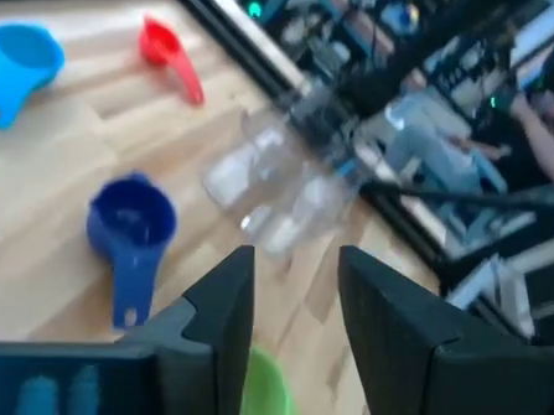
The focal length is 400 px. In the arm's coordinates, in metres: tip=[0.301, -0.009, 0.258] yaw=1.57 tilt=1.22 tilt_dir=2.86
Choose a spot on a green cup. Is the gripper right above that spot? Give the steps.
Green cup: at (267, 392)
Going straight down, the gripper lands: below the picture
Offset right in the picture ≈ 0.155 m
Offset up in the picture ≈ 0.057 m
Picture right, in the arm's axes = (cos(yaw), sin(yaw)) = (cos(1.57), sin(1.57)) = (0.001, 1.000)
Picture up, in the arm's axes = (-sin(yaw), cos(yaw)) = (-1.000, 0.001)
Move = offset right · picture right + offset up · picture up = 0.155 · (0.001, 1.000) + 0.057 · (-1.000, 0.001) = (-0.057, 0.155) m
Goal = tip + move = (0.301, -0.009) + (-0.057, 0.155) = (0.244, 0.146) m
Distance to move = √((-0.057)² + 0.155²) = 0.165 m
Lined up (within 0.02 m)? 0.165 ≥ 0.02, so no
